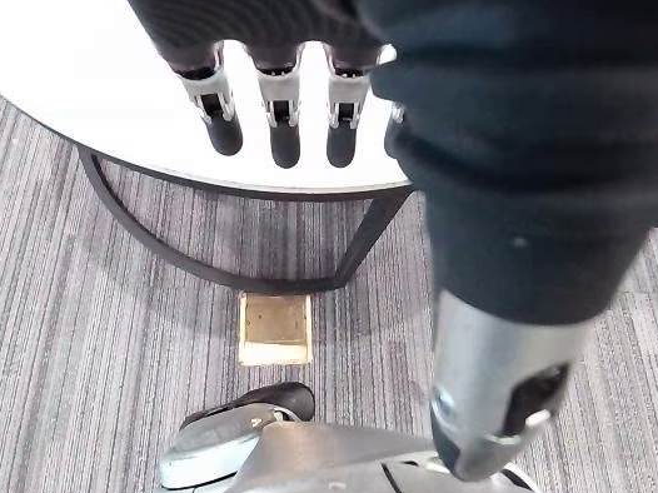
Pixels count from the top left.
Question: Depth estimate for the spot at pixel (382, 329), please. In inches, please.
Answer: Roughly 24.9 inches

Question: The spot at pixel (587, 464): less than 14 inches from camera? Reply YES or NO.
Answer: NO

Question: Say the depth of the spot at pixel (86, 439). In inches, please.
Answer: Roughly 21.0 inches

